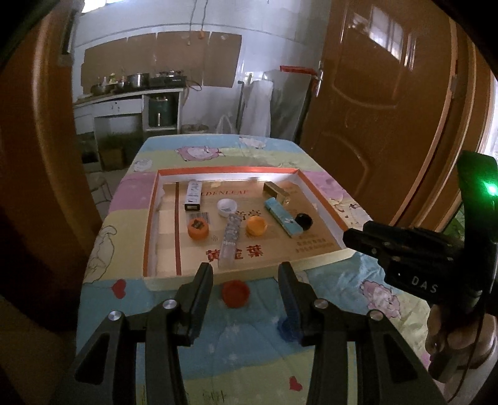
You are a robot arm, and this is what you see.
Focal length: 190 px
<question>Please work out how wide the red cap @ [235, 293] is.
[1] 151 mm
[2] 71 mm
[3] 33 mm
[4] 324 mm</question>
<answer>[3]</answer>
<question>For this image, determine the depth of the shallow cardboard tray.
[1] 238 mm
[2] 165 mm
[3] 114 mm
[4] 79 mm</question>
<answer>[1]</answer>
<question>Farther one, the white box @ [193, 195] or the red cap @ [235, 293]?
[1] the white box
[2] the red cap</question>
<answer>[1]</answer>
